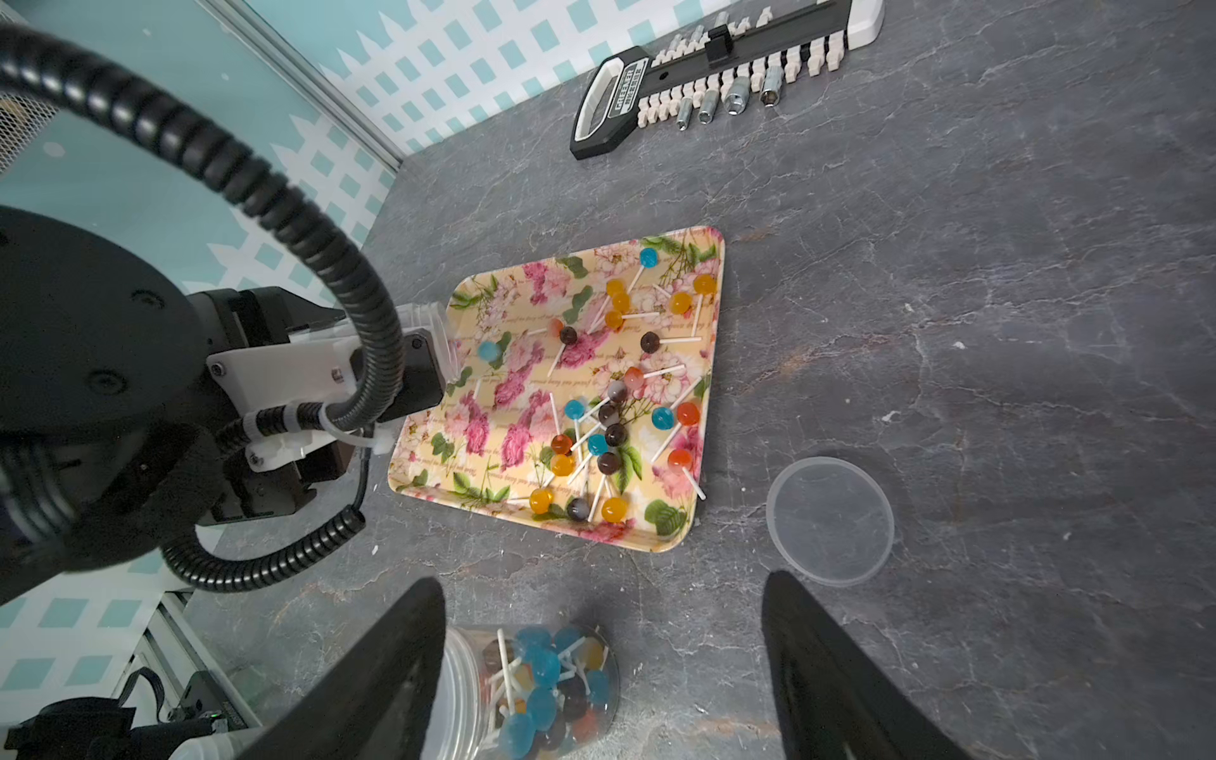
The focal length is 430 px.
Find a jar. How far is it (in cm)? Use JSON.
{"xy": [563, 714], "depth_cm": 19.5}
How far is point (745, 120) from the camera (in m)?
0.354
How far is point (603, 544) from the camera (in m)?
0.273
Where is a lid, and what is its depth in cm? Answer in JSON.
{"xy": [829, 508], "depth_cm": 21.4}
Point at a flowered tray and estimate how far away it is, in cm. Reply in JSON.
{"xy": [470, 457], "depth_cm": 36.3}
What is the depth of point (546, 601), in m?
0.278
